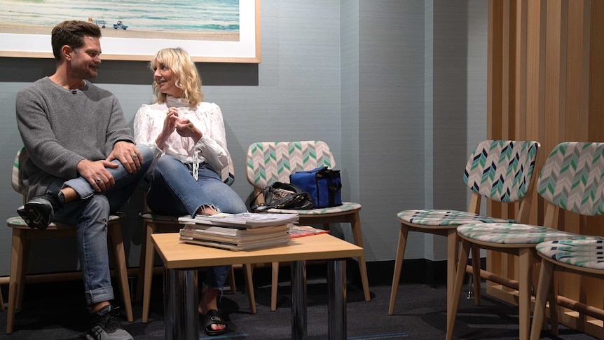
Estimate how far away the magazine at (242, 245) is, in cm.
186.6
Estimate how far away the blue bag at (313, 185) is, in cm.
323.4
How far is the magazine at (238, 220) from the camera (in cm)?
190.0
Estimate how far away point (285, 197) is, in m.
3.166
